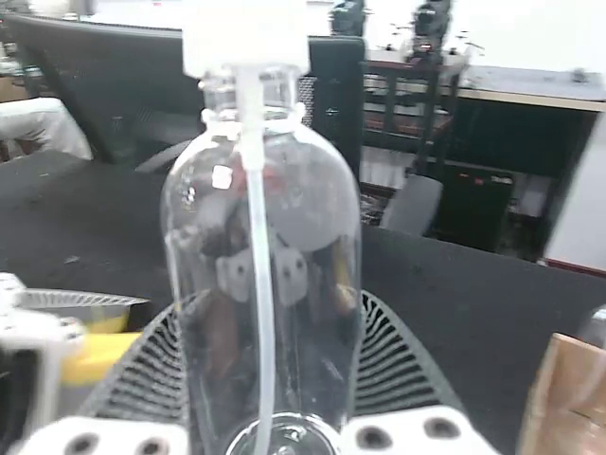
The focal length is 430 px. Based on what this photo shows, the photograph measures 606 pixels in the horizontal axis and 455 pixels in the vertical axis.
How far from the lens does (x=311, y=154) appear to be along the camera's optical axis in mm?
121

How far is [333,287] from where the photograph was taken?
0.128 m

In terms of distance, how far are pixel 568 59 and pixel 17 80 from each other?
7.346ft

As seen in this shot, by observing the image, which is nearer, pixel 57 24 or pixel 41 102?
pixel 57 24

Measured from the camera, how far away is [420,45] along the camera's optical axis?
3.348 ft

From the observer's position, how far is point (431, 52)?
1021 mm

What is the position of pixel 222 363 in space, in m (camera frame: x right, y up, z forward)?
(-0.022, -0.041, 0.127)

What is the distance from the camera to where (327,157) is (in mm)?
125

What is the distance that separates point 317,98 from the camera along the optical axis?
1.559 feet

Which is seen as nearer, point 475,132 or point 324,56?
point 324,56

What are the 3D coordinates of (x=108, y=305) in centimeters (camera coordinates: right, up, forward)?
(-9.2, -4.1, 21.1)

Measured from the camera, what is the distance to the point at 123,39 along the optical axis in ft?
1.669

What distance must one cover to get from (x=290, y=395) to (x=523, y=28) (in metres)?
1.512

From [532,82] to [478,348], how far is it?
1177 millimetres

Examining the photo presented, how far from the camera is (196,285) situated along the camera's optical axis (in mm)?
123

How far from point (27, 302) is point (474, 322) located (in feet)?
1.056

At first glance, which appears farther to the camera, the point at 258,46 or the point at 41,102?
the point at 41,102

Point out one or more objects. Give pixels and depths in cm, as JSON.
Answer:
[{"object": "bottle", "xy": [260, 218], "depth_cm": 11.5}]
